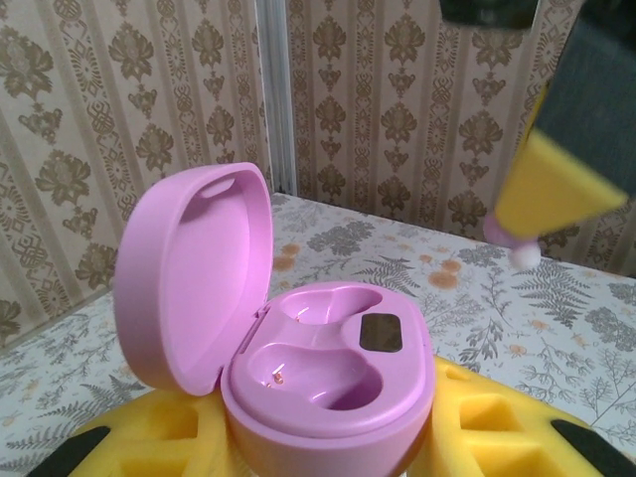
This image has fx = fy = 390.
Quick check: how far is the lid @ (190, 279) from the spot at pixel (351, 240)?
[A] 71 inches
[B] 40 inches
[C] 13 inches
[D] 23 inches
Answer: D
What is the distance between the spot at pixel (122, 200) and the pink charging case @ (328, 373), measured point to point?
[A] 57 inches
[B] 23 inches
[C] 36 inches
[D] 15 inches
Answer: B
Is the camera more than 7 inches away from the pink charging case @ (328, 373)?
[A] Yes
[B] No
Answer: B
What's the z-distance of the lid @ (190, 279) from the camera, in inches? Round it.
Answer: 3 inches
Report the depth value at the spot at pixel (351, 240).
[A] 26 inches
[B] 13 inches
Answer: A
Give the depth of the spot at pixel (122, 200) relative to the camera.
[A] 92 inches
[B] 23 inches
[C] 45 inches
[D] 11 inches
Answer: B
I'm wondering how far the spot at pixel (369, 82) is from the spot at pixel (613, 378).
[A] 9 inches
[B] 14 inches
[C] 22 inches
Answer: C
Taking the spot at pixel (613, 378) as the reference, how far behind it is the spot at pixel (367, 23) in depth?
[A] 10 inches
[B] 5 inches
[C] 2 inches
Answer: A
